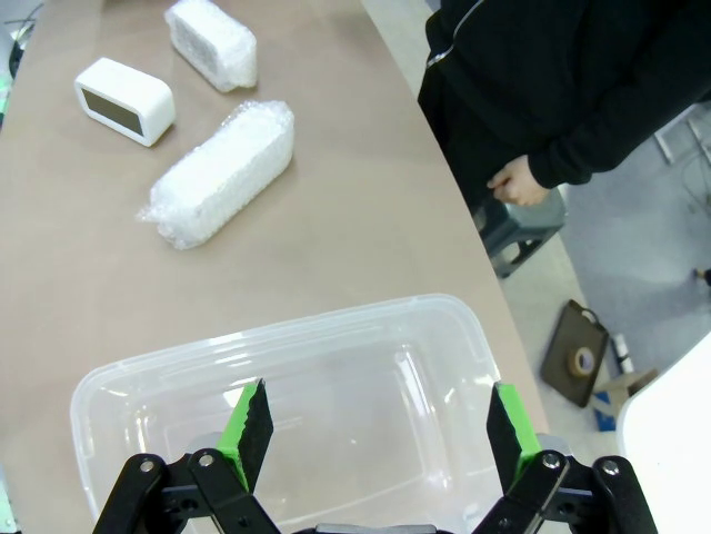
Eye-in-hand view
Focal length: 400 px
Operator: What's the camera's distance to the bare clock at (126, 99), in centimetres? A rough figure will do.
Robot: around 36 centimetres
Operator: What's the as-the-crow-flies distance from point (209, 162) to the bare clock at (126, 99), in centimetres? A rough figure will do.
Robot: around 14 centimetres
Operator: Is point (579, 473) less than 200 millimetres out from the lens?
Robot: yes
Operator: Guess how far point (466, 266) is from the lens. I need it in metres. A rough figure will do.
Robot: around 0.45 metres
